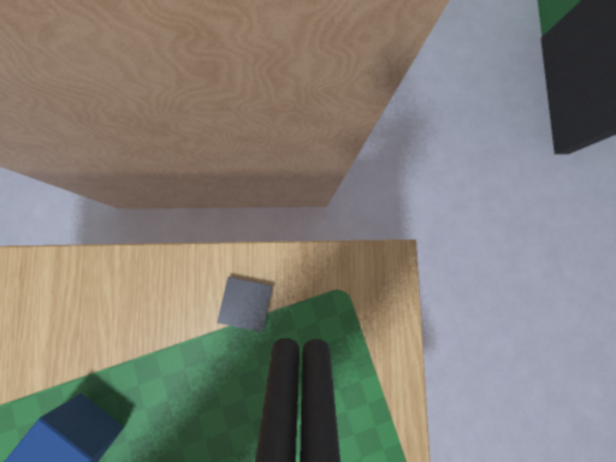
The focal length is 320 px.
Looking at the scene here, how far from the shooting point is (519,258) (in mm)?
1367

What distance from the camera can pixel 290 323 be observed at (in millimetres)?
357

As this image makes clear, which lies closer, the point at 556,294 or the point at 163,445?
the point at 163,445

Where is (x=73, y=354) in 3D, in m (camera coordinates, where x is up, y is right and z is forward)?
(-0.132, -0.250, 0.340)

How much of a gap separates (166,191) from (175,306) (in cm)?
78.2

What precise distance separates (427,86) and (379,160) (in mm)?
423

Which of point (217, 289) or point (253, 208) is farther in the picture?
point (253, 208)

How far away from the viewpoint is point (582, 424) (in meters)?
1.297

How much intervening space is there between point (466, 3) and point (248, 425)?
1.915 metres

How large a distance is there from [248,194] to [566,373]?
147.9 cm

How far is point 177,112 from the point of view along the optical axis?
52.3cm

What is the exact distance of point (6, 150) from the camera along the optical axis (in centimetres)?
66.9

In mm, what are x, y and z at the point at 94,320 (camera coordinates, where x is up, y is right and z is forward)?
(-97, -232, 345)

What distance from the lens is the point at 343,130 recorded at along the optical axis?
60.5cm

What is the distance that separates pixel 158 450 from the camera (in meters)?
0.333

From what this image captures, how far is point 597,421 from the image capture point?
4.270ft

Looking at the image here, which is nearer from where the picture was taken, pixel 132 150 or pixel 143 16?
pixel 143 16
